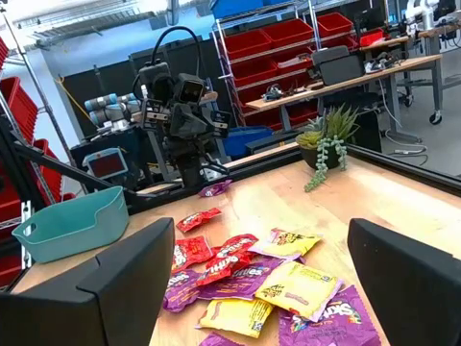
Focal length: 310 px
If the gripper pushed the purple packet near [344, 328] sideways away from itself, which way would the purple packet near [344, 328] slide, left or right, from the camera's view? right
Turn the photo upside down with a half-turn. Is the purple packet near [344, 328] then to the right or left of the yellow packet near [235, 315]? left
